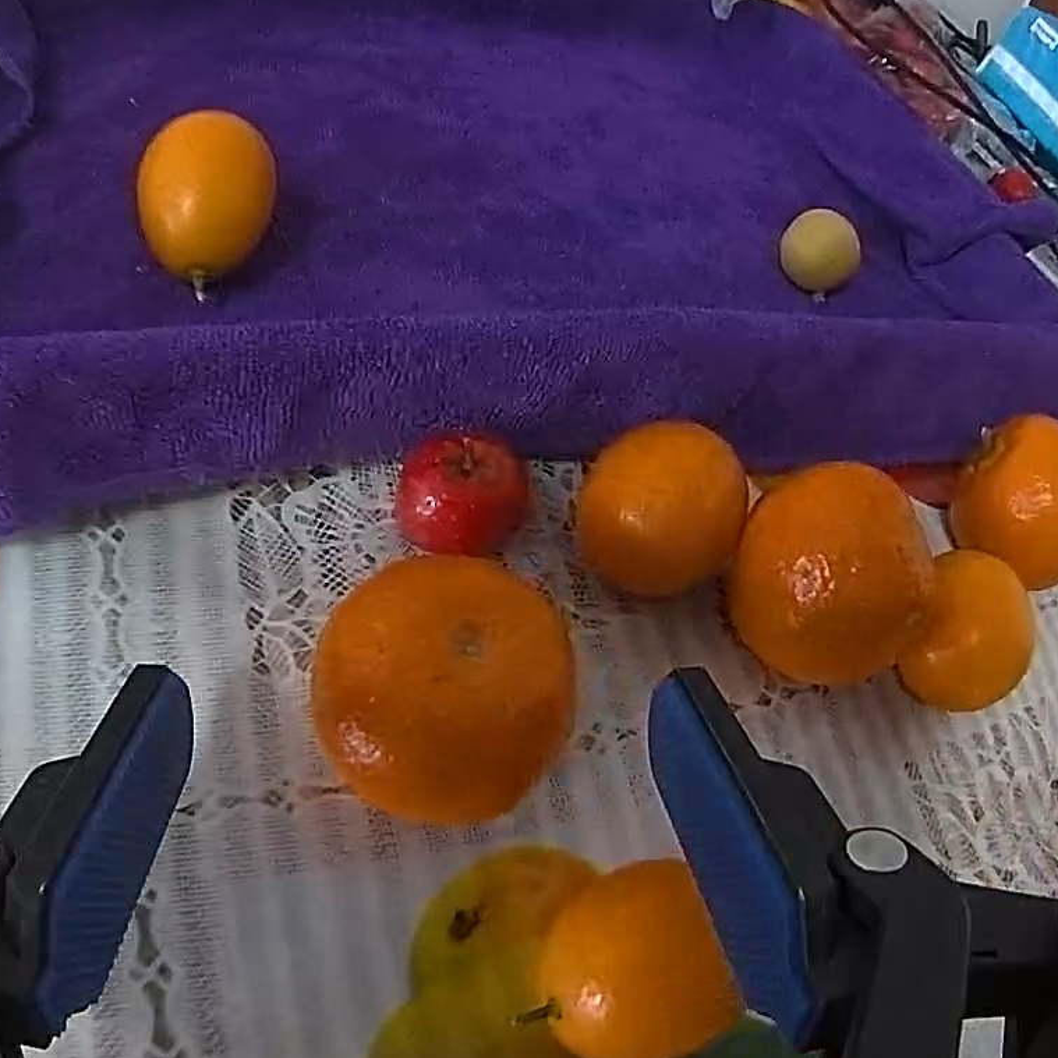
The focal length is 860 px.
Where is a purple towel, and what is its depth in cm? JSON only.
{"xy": [548, 174], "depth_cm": 24.1}
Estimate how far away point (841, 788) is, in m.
0.145
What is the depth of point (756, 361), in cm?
16.5
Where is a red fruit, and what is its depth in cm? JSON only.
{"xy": [463, 489], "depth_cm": 15.0}
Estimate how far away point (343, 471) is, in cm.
16.8
